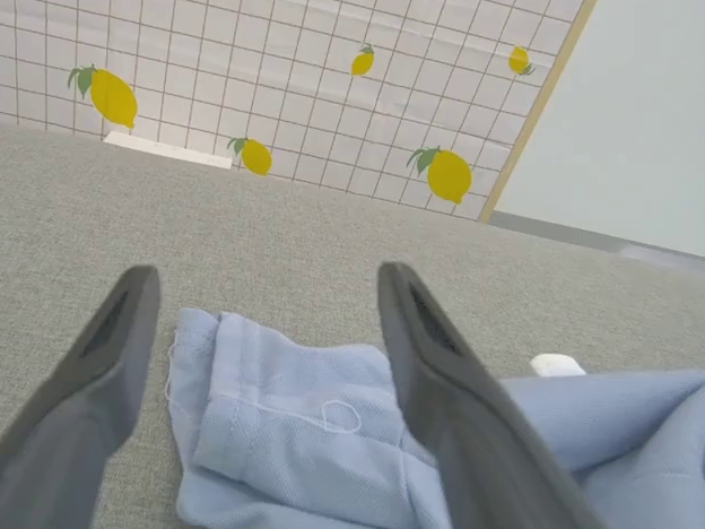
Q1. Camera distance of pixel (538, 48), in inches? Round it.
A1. It's about 35 in away.

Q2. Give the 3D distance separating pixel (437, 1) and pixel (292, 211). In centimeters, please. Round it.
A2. My estimate is 58 cm.

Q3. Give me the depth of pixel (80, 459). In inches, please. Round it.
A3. 3 in.

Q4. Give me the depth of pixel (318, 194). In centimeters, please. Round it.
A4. The camera is 43 cm from pixel (318, 194).

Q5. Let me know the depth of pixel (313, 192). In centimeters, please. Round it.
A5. 43 cm, roughly.

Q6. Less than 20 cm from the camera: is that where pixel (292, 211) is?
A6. Nope.

